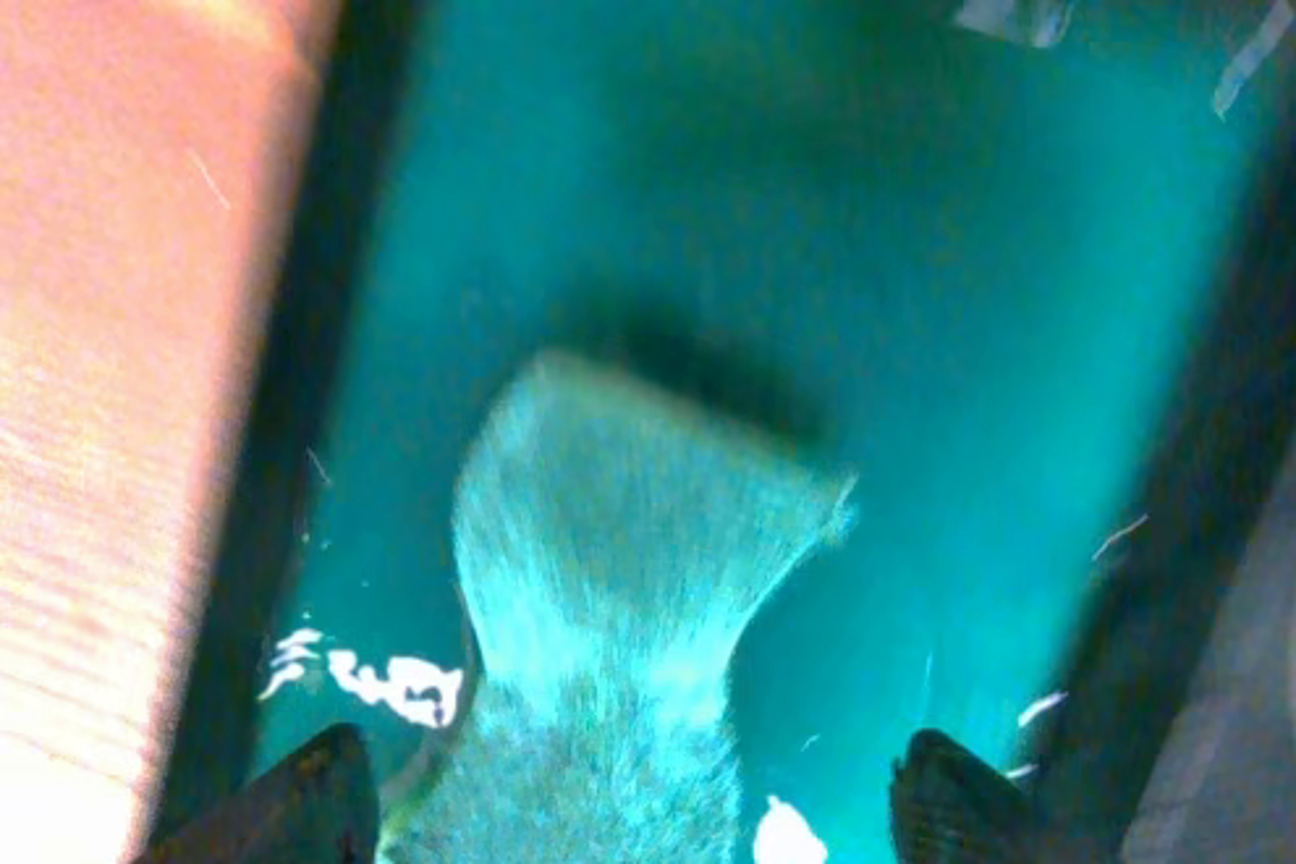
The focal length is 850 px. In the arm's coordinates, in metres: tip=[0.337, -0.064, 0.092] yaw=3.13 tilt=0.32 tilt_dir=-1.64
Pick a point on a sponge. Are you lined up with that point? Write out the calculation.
Sponge: pixel (616, 566)
Going straight down, the gripper lands at: (623, 595)
Error right in the image ≈ -0.001 m
Error up in the image ≈ 0.005 m
Image right, in the arm's axes = (cos(yaw), sin(yaw)) = (cos(3.13), sin(3.13)) = (-1.000, 0.012)
Image up, in the arm's axes = (-sin(yaw), cos(yaw)) = (-0.012, -1.000)
Move = error right × image right + error up × image up = -0.001 × (-1.000, 0.012) + 0.005 × (-0.012, -1.000) = (0.001, -0.005) m
New position = tip + move = (0.337, -0.064) + (0.001, -0.005) = (0.338, -0.069) m
Length of the move = √(0.001² + (-0.005)²) = 0.005 m
Lined up (within 0.02 m)? 0.005 < 0.02, so yes
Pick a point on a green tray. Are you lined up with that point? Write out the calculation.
Green tray: pixel (972, 312)
Going straight down, the gripper lands at: (623, 595)
Error right in the image ≈ 0.075 m
Error up in the image ≈ 0.056 m
Image right, in the arm's axes = (cos(yaw), sin(yaw)) = (cos(3.13), sin(3.13)) = (-1.000, 0.012)
Image up, in the arm's axes = (-sin(yaw), cos(yaw)) = (-0.012, -1.000)
Move = error right × image right + error up × image up = 0.075 × (-1.000, 0.012) + 0.056 × (-0.012, -1.000) = (-0.076, -0.055) m
New position = tip + move = (0.337, -0.064) + (-0.076, -0.055) = (0.261, -0.119) m
Length of the move = √((-0.076)² + (-0.055)²) = 0.094 m
Lined up (within 0.02 m)? 0.094 ≥ 0.02, so no
